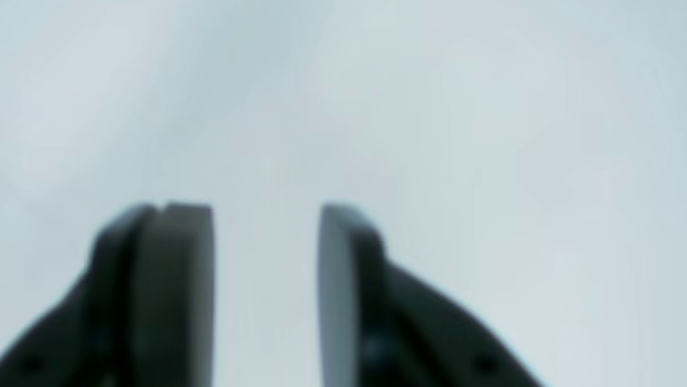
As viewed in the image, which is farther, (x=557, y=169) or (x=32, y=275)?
(x=557, y=169)

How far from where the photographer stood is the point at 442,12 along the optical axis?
0.960ft

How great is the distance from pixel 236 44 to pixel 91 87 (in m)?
0.052

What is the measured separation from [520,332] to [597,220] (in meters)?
0.058

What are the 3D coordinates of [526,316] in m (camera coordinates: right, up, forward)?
(0.068, -0.047, 0.282)

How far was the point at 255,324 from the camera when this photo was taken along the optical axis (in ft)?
0.793

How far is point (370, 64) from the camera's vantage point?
0.277m

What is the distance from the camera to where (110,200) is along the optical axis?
232 millimetres

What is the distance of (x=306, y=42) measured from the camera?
0.268 meters

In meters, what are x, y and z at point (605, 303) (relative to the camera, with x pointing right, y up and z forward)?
(0.102, -0.044, 0.297)

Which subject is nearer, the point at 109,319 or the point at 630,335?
the point at 109,319

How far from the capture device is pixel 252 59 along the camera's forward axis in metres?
0.260

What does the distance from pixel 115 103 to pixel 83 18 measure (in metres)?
0.030

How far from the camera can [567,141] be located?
30.4 centimetres

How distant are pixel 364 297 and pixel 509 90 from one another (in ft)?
0.726

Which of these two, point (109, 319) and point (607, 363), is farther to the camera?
point (607, 363)

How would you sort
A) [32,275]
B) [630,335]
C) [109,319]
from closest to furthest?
[109,319]
[32,275]
[630,335]

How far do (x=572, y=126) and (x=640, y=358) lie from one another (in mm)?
95

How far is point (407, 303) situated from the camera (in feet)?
0.298

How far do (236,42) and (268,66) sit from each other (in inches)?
0.53

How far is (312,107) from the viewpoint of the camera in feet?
0.868

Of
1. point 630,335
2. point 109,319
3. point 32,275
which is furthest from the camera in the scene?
point 630,335

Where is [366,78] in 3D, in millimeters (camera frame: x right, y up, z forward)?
(7, 40, 275)
